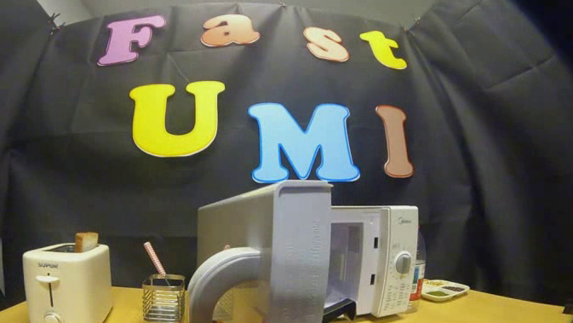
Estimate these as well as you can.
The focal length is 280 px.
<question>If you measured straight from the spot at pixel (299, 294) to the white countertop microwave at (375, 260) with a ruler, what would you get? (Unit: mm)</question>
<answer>435</answer>
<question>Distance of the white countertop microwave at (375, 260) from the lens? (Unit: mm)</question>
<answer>492</answer>
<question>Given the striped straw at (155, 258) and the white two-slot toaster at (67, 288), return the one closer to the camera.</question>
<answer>white two-slot toaster</answer>
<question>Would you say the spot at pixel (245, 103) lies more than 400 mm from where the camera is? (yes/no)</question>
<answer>Yes</answer>
